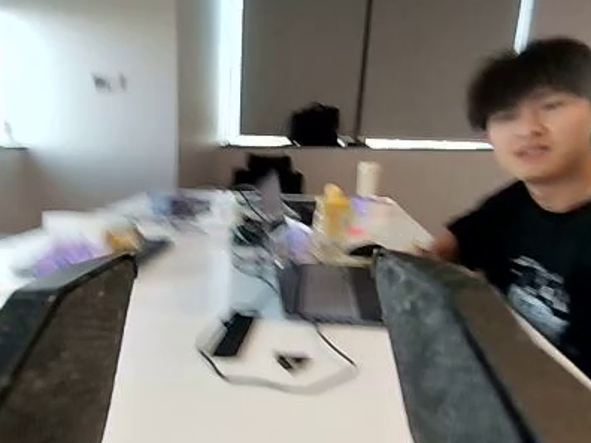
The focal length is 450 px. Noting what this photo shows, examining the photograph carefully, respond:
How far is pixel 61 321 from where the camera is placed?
0.219 feet

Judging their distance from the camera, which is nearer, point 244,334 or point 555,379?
point 555,379

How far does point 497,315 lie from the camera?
67 millimetres

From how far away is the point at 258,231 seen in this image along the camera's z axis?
1.054 m

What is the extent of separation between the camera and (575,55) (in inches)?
28.12

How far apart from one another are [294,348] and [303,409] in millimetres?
116

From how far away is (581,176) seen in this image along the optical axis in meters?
0.743

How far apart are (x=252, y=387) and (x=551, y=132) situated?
586 millimetres

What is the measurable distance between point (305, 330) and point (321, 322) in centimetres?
3.4

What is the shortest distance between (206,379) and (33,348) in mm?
461

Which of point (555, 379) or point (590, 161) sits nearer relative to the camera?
point (555, 379)

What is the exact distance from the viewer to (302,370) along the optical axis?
0.518 meters

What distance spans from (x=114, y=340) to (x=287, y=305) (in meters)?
0.592

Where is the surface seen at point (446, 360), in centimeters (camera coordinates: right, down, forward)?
(2.2, 2.1, 6.8)

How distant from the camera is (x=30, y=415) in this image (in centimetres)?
5.8

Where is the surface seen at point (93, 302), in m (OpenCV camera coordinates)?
(-0.036, 0.014, 0.078)

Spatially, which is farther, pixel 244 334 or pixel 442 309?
pixel 244 334

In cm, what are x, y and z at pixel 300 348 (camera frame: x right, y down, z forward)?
(0.6, 16.0, 56.5)

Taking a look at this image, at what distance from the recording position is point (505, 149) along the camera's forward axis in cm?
76.5

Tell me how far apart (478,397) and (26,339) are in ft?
0.203

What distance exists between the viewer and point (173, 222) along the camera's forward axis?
1109 mm
